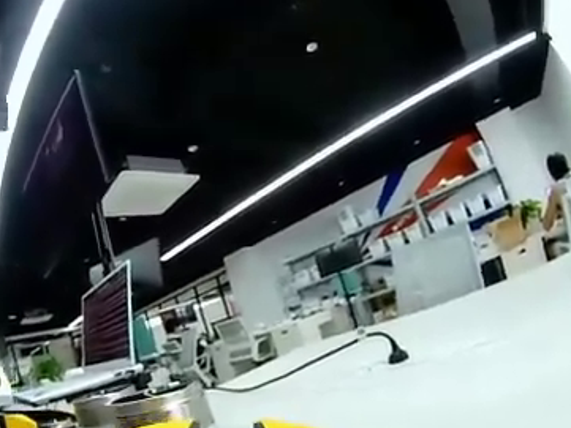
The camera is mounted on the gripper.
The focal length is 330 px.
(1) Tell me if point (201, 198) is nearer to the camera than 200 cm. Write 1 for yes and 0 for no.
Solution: 0
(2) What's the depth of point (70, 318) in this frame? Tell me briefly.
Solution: 453 cm from the camera.
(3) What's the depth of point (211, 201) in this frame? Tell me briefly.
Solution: 484 cm.
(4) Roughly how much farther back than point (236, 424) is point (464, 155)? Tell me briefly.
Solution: About 423 cm.
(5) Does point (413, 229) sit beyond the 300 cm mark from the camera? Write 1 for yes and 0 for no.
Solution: 1
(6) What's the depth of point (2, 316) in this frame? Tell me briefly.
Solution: The camera is 401 cm from point (2, 316).
